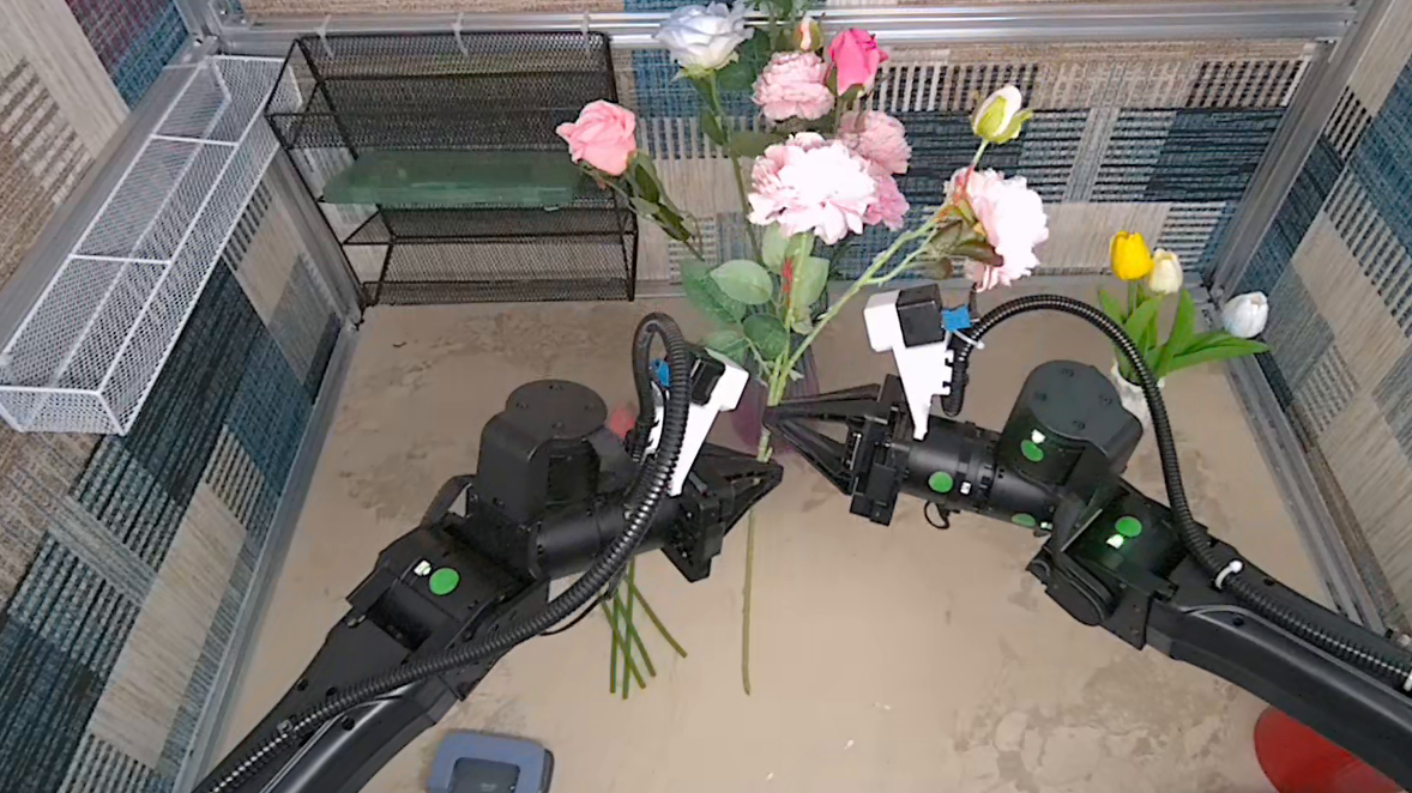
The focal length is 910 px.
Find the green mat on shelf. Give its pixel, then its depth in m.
(393, 176), 0.995 m
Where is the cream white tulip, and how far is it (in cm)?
(1165, 273), 82.8 cm
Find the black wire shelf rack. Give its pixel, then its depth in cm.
(446, 158), 108.9 cm
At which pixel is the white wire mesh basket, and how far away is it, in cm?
(168, 207), 83.2 cm
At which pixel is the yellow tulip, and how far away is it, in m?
(1130, 259), 0.833 m
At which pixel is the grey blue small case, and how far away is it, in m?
(496, 772), 0.822 m
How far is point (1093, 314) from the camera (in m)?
0.59
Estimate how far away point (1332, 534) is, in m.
1.05
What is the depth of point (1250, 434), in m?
1.09
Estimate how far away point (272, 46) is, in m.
0.94
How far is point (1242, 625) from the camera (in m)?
0.50
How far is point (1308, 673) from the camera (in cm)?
47.7
